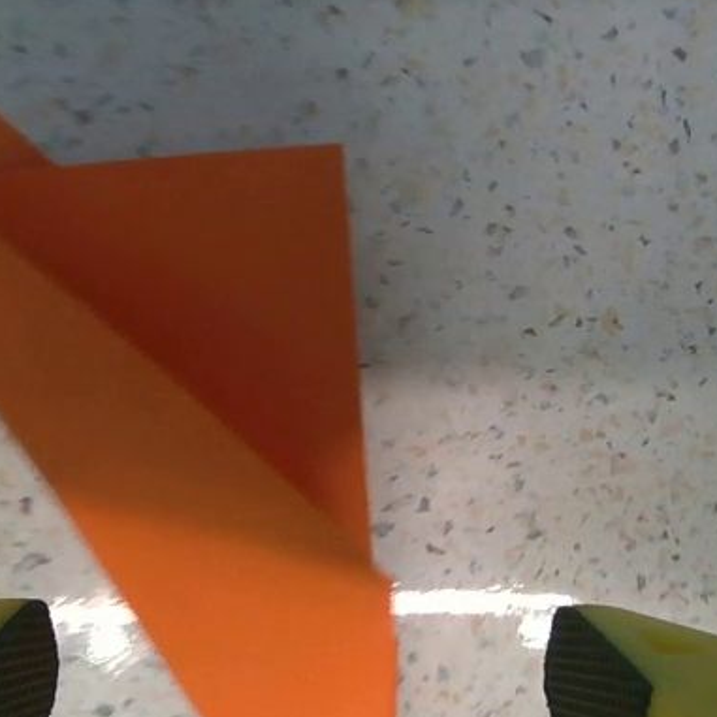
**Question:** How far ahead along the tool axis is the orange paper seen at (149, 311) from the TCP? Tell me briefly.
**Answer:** 58 mm more.

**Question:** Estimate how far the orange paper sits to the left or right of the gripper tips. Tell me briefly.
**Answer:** Approximately 28 mm to the left.

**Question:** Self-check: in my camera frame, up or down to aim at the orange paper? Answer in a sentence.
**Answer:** Move up in the image.

